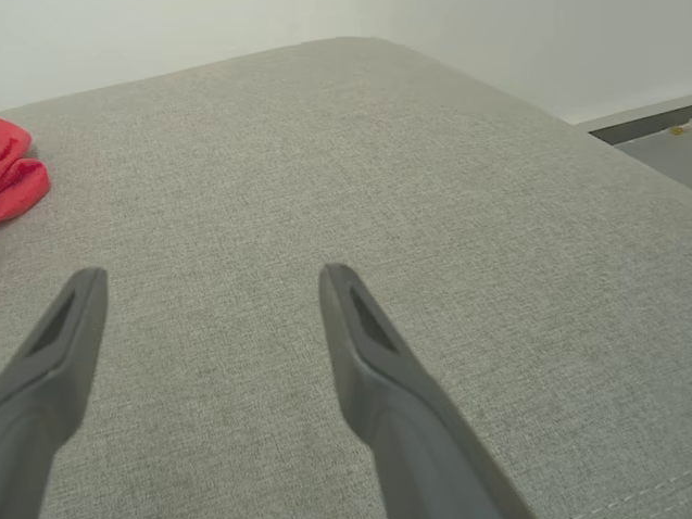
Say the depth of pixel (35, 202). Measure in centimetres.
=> 28.5 centimetres
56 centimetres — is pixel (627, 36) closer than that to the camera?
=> no
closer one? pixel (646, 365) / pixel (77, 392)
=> pixel (77, 392)
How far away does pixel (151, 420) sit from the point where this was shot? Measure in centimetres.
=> 19.4 centimetres
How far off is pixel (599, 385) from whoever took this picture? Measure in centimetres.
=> 22.3 centimetres
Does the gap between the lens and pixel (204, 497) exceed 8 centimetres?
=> yes
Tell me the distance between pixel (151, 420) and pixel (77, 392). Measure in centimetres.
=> 12.5 centimetres
